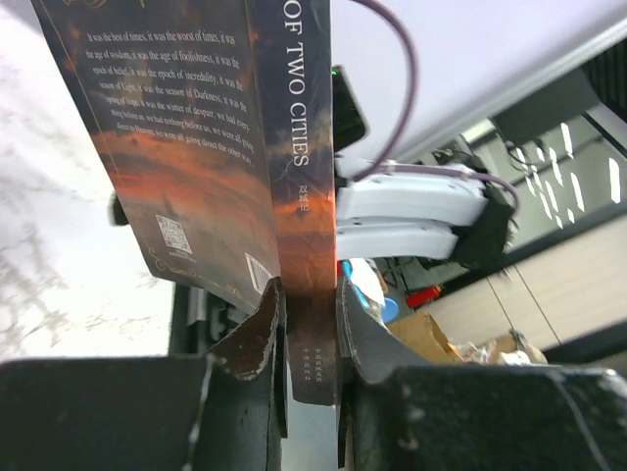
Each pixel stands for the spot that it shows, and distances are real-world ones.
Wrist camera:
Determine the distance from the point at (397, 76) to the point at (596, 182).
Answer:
Best guess: 163.6 in.
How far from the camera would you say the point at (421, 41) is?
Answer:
I'd estimate 25.1 in.
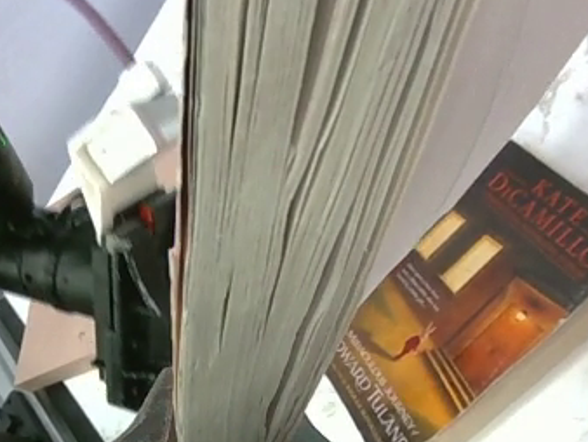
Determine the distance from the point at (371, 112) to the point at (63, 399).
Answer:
Best guess: 26.3 in.
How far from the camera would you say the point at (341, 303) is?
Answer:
I'd estimate 3.5 in.
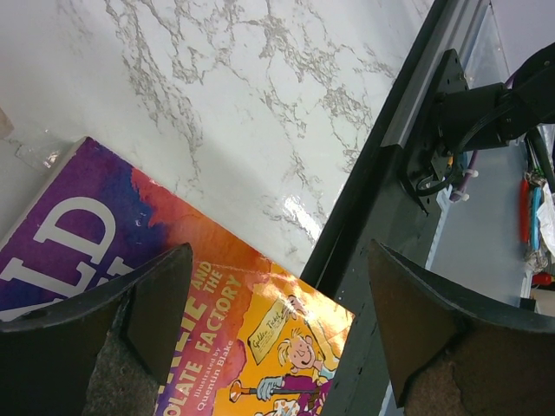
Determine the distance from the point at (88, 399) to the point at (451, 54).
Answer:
Best guess: 17.5 in.
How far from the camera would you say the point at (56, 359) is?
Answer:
I'd estimate 2.4 in.
